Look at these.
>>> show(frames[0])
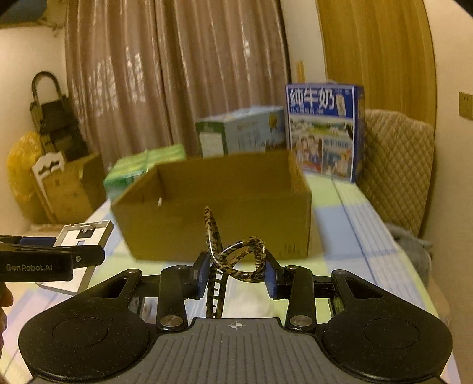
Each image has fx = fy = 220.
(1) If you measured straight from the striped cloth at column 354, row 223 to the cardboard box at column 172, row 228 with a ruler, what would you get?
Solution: ~36.5 centimeters.
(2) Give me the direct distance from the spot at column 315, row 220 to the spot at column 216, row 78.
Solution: ~131.3 centimeters.
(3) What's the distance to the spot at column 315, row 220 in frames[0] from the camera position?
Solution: ~45.6 centimeters.
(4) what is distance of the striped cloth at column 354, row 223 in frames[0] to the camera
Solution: ~42.3 centimeters.
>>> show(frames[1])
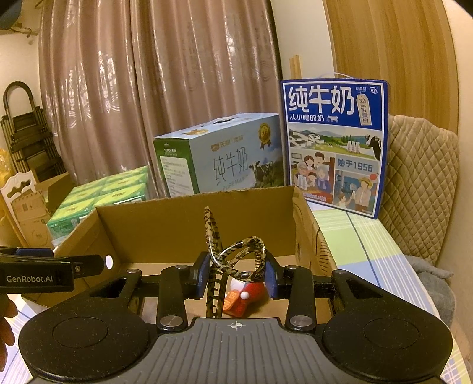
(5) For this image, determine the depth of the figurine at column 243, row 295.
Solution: ~26.0 centimeters.
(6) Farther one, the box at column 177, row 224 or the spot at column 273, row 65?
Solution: The spot at column 273, row 65.
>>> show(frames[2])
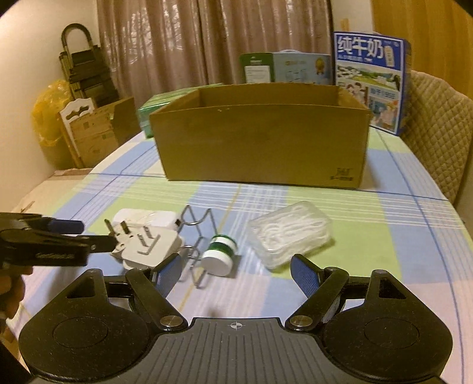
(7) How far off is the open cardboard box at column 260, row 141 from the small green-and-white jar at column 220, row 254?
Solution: ~17.4 centimeters.
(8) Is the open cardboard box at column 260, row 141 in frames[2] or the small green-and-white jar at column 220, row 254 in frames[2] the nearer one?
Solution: The small green-and-white jar.
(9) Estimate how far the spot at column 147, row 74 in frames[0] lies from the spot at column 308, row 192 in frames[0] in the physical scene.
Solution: ~161.6 centimeters.
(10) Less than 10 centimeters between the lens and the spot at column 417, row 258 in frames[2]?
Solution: No.
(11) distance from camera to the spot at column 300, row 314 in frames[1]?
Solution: ~6.1 centimeters.
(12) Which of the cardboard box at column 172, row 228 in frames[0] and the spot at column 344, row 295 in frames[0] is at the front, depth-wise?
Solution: The spot at column 344, row 295 in frames[0].
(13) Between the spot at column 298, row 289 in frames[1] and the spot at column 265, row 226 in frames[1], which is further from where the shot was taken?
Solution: The spot at column 265, row 226 in frames[1].
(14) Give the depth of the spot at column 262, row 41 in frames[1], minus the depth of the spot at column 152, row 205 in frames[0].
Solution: 70.7 centimeters.
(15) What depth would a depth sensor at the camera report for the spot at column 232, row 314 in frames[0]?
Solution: ~26.1 centimeters.
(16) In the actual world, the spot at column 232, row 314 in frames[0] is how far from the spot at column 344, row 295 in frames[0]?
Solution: ~22.6 centimeters.
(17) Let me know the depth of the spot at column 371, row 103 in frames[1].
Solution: ~31.2 centimeters.
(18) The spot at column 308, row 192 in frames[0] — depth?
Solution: ~30.1 centimeters.
